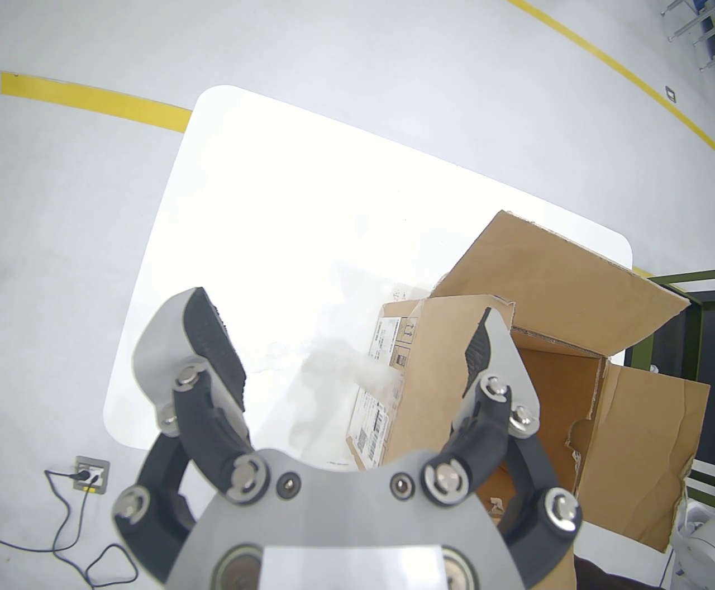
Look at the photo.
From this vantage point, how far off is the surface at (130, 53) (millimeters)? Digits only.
954
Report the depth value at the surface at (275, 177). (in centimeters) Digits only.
43.9
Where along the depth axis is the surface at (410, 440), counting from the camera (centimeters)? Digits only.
25.7
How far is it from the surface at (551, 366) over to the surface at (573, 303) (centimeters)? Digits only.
19.5
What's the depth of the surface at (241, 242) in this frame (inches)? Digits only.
16.6
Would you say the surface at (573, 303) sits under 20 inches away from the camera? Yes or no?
Yes.
